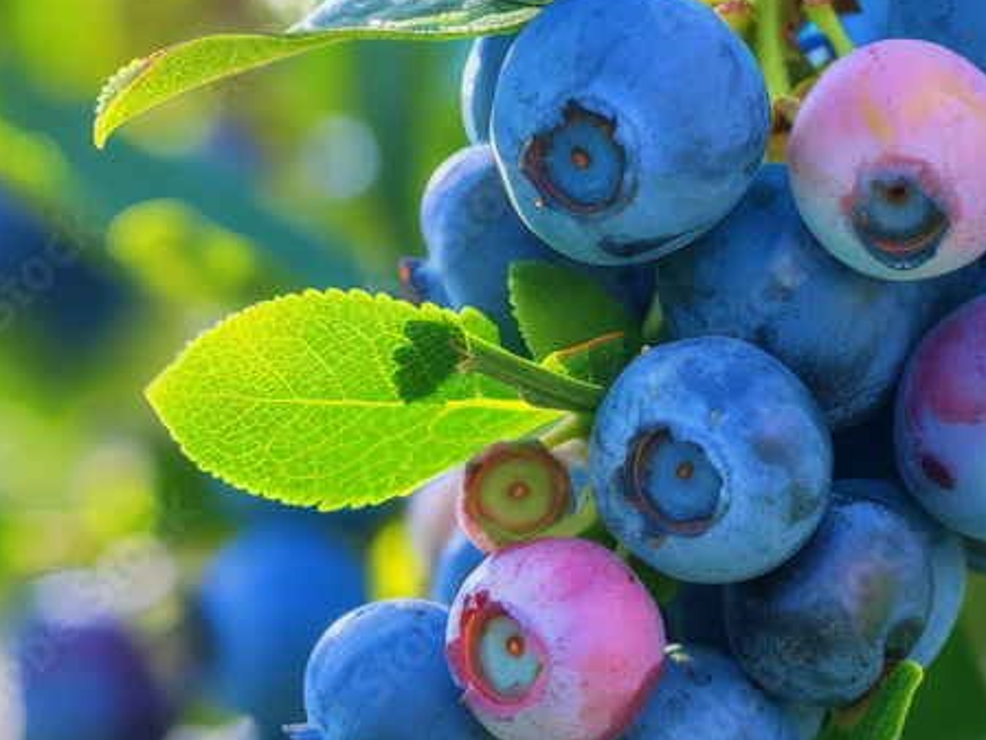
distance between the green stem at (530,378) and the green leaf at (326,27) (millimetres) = 22
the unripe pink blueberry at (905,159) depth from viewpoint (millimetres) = 138
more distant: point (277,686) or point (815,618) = point (277,686)
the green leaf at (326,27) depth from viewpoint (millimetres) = 145
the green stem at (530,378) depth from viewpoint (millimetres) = 146
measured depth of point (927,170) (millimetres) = 138
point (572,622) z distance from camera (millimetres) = 141
